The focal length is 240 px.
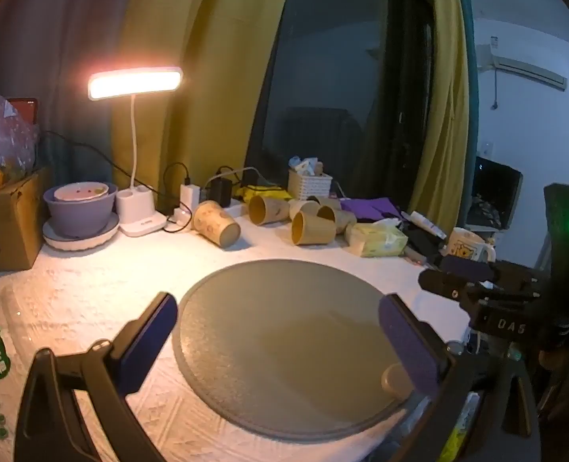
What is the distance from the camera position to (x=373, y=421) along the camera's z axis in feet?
0.54

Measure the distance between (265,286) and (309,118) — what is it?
667mm

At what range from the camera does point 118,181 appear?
43.6 centimetres

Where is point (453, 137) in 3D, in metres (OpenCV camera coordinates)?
(0.886, -0.480, 0.968)

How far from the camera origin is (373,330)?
0.29 meters

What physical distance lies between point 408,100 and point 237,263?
120.6 centimetres

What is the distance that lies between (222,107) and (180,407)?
0.57m

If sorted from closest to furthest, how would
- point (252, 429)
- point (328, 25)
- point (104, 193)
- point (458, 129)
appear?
point (252, 429) → point (104, 193) → point (328, 25) → point (458, 129)

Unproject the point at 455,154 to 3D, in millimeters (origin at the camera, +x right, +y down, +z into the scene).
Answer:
(894, -390, 987)

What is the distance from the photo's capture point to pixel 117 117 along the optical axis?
36.4 cm

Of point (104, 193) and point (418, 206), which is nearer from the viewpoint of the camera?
point (104, 193)

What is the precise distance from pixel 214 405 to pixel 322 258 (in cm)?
34.7

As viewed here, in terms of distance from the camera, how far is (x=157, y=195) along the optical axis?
0.50 m

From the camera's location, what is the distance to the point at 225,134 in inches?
21.50

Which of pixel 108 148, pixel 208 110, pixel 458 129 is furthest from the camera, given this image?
pixel 458 129

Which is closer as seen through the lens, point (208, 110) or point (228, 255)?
point (228, 255)

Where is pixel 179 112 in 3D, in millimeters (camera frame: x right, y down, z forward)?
(-234, -268, 464)

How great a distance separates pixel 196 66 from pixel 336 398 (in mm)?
620

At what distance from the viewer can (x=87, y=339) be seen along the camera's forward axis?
0.18 metres

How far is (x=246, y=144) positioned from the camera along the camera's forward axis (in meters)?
0.60

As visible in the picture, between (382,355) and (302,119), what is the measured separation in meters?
0.76

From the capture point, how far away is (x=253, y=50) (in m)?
0.45

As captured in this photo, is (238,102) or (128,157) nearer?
(128,157)
